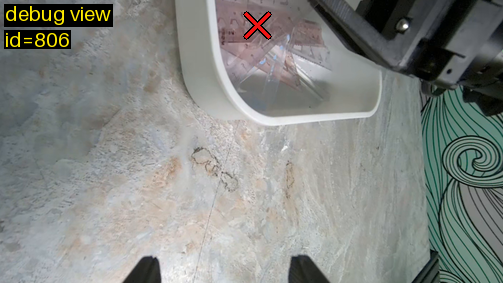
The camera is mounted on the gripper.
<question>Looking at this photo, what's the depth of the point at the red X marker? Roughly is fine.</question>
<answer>0.24 m</answer>
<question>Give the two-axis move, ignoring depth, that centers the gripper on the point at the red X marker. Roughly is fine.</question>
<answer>0.03 m right, 0.07 m up</answer>
